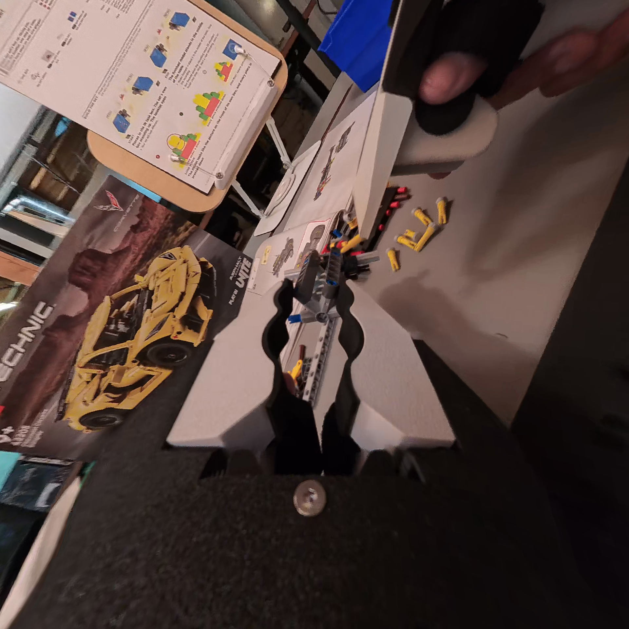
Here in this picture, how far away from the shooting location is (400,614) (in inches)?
1.48

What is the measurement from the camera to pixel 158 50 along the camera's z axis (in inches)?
17.97

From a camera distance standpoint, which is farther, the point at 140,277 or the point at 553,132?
the point at 140,277

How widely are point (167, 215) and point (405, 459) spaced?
1.628ft

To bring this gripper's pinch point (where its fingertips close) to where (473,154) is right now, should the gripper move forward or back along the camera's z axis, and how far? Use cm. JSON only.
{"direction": "back", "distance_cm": 2.5}

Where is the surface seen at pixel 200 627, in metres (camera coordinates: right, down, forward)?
(-0.016, 0.043, 0.037)

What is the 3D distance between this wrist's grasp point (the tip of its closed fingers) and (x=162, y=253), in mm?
375

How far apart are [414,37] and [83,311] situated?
17.92 inches

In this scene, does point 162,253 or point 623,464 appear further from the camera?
point 162,253

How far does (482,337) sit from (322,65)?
5.194 metres

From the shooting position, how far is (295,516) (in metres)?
0.047

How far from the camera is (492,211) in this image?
168mm

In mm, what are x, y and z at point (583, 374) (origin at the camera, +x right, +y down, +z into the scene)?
(91, 20, 89)

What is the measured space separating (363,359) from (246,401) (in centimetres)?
3.9

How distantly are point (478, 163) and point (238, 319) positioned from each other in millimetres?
209

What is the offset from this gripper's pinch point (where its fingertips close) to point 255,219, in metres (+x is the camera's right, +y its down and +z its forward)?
(-0.454, -0.720, 1.884)

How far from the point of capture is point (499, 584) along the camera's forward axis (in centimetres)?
4.0

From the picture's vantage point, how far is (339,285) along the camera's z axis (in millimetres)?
134

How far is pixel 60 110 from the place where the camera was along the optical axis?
1.439 ft

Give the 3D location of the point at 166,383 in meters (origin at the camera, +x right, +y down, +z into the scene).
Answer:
(-0.044, 0.020, 0.078)

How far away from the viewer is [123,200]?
0.401 metres

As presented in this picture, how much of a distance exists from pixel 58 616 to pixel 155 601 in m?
0.014

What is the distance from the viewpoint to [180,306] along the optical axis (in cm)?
43.2

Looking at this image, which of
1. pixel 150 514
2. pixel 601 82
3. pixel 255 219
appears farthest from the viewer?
pixel 255 219

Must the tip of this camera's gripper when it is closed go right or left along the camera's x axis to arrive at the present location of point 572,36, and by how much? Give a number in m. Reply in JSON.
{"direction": "right", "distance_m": 0.111}

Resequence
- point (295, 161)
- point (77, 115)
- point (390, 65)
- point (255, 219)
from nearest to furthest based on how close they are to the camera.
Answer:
point (390, 65) → point (77, 115) → point (295, 161) → point (255, 219)
